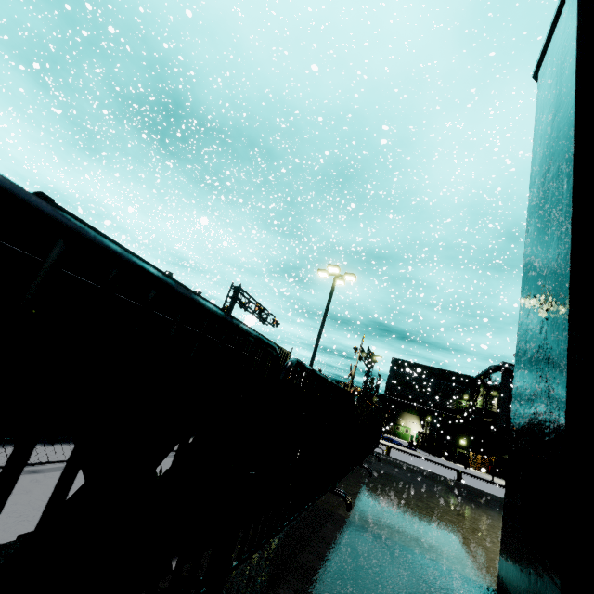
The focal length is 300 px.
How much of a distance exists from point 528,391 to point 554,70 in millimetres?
3008

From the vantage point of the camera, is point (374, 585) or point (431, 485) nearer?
point (374, 585)

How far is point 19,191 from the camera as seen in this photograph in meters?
0.38

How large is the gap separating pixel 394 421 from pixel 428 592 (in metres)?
63.9

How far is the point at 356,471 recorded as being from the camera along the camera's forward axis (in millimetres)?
4504

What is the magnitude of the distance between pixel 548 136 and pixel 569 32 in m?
0.88

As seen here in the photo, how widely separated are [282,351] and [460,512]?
11399 mm

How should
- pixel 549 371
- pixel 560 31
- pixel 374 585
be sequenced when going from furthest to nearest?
pixel 560 31 > pixel 549 371 > pixel 374 585

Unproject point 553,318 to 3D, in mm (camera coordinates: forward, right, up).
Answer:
(1852, 1600, -136)

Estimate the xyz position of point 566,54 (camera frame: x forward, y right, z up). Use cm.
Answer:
(253, 230, 207)

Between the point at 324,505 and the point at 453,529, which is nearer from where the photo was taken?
the point at 324,505

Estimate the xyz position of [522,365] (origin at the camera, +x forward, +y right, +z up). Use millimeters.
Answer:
(2232, 1699, -513)

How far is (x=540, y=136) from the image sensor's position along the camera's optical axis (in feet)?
9.39

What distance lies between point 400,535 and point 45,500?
4791 millimetres

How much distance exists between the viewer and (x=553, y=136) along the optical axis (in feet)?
8.13

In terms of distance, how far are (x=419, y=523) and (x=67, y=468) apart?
139 inches

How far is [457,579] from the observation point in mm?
2008

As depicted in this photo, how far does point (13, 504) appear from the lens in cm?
389

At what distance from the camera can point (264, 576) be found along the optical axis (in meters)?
1.40

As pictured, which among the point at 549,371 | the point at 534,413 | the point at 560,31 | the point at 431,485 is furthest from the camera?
the point at 431,485

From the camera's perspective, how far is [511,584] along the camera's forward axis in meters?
1.77

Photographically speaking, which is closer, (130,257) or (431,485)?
(130,257)

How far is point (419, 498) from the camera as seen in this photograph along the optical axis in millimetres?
4043
